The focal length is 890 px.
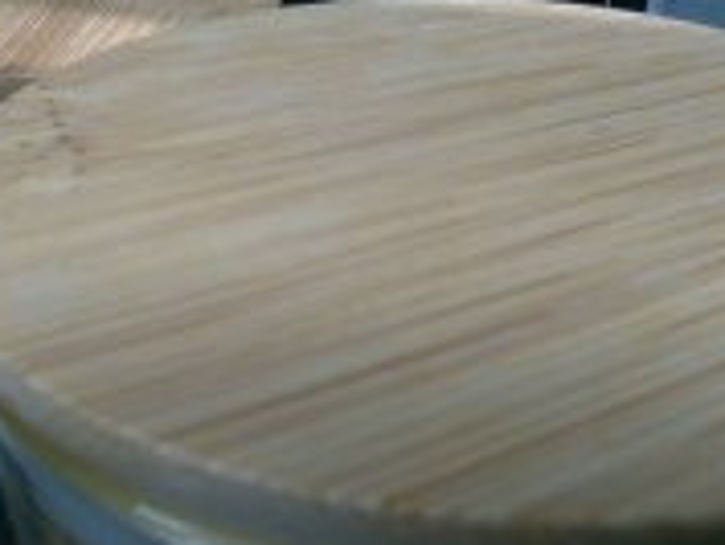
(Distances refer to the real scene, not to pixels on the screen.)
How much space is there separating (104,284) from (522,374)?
29 millimetres

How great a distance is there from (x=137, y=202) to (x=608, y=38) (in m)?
0.06

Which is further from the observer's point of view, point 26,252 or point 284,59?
point 284,59

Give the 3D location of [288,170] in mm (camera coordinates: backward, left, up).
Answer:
(-75, 6, 9)

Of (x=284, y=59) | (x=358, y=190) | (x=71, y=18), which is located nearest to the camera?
(x=358, y=190)

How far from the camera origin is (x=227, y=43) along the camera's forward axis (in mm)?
97

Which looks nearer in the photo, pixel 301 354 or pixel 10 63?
pixel 301 354

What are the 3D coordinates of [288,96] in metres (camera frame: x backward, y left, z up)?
(-0.087, 0.007, 0.017)

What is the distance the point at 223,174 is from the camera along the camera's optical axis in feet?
0.24

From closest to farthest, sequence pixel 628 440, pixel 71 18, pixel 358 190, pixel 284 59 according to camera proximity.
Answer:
pixel 628 440 < pixel 358 190 < pixel 284 59 < pixel 71 18

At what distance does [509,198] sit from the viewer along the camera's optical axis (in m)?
0.07

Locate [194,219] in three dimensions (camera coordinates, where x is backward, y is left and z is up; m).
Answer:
(-0.068, 0.013, 0.004)

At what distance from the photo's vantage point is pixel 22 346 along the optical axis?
0.06m

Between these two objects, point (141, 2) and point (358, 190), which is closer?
point (358, 190)

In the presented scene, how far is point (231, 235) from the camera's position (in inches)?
2.61

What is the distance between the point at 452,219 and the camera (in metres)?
0.07

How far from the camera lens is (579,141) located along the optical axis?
0.267ft

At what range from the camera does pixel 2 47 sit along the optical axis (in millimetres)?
109

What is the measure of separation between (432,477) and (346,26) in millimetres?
67

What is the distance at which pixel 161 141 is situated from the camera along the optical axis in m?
0.08

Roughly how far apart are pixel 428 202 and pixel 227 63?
0.03 meters
